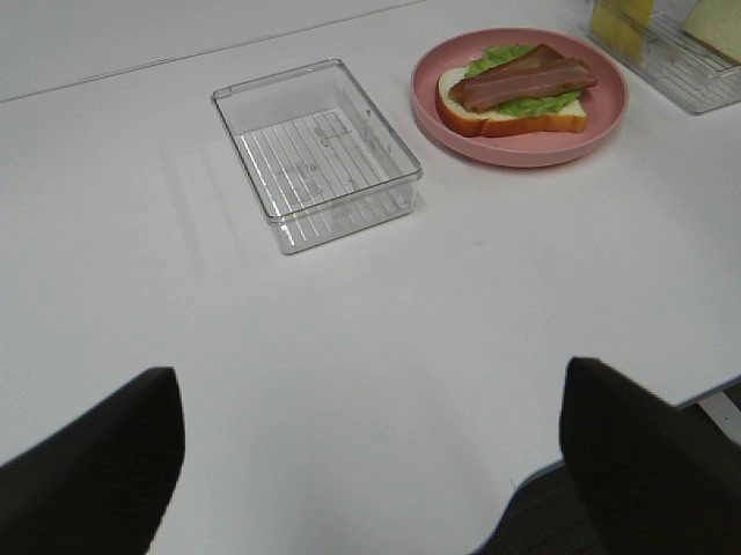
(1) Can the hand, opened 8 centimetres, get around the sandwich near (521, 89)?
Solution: No
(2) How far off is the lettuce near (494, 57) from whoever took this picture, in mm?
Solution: Looks like 596 millimetres.
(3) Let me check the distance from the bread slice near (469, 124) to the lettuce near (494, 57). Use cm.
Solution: Around 10.1 centimetres.
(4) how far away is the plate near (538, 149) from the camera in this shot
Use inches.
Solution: Depth: 21.2 inches.
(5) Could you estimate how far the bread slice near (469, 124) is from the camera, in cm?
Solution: It's 54.6 centimetres away.
